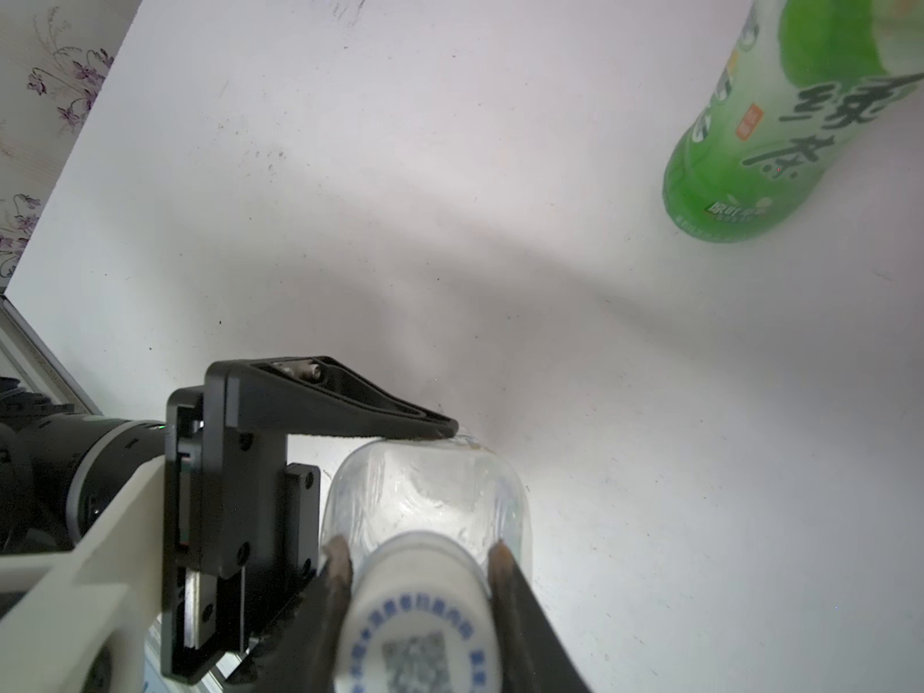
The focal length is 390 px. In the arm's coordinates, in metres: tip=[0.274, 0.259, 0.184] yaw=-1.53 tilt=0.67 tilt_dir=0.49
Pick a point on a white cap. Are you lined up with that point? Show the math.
White cap: at (417, 624)
Spot straight below the gripper: (420, 566)
Gap right in the image ≈ 0.009 m
Gap up in the image ≈ 0.002 m
Image right, in the arm's axes = (cos(yaw), sin(yaw)) = (cos(-1.53), sin(-1.53)) = (0.041, -0.999)
Image up, in the arm's axes = (-sin(yaw), cos(yaw)) = (0.999, 0.041)
Move = gap right × image right + gap up × image up = 0.009 × (0.041, -0.999) + 0.002 × (0.999, 0.041) = (0.002, -0.009) m
Goal = tip + move = (0.274, 0.259) + (0.002, -0.009) = (0.276, 0.250) m
Length of the move = √(0.002² + (-0.009)²) = 0.009 m
Lined up (within 0.02 m)? 0.009 < 0.02, so yes
